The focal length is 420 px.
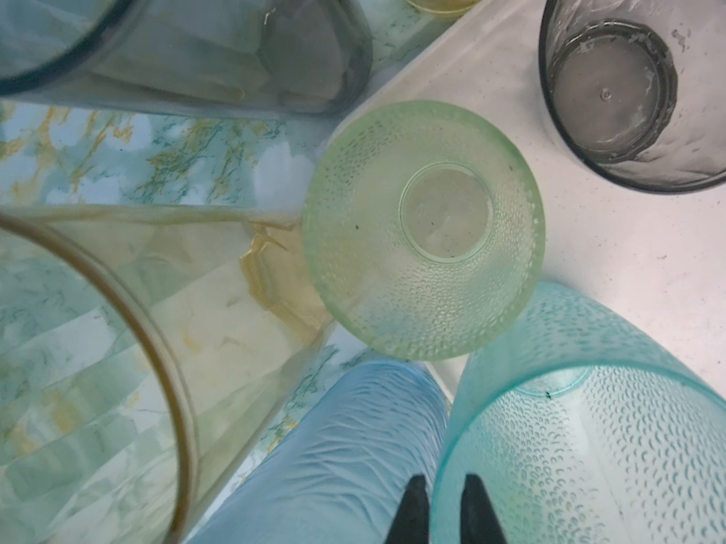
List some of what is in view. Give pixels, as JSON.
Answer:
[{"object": "green tumbler", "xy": [422, 228]}, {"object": "smoky grey tumbler", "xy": [684, 48]}, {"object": "teal tumbler", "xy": [612, 479]}]

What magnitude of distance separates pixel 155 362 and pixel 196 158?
0.17m

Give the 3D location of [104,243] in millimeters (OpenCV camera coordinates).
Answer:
(-48, -6, 91)

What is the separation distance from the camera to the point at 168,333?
0.09 meters

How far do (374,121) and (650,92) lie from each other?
12.5cm

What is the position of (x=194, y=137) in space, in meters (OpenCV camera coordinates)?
(-0.083, -0.066, 0.232)

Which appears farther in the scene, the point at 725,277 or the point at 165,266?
the point at 725,277

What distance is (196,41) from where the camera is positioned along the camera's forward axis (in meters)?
0.09

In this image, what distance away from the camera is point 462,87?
0.18 meters

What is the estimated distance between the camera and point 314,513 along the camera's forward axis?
0.372 ft

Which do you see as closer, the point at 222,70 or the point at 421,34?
the point at 222,70

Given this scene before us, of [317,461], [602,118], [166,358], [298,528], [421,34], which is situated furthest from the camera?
[421,34]

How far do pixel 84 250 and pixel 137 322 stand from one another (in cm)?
1.6

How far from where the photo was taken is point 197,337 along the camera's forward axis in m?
0.10

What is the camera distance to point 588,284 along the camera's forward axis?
0.598ft

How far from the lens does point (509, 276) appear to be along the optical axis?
0.12m

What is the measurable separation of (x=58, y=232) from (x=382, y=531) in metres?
0.10

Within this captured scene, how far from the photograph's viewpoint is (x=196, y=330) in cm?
9.5
